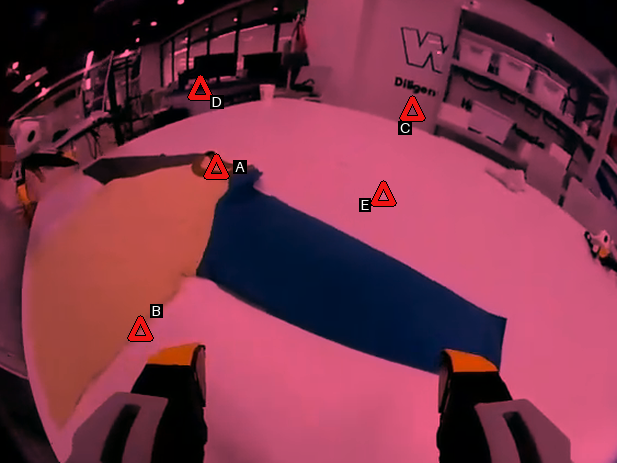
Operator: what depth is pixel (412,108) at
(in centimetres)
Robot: 202.7
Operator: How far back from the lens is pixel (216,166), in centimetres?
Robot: 37.7
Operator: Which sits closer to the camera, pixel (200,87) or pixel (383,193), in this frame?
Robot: pixel (383,193)
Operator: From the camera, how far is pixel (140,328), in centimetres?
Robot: 15.2
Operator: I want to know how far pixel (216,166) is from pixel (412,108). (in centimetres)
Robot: 238.9
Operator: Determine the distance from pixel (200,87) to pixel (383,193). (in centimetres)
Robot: 271.8
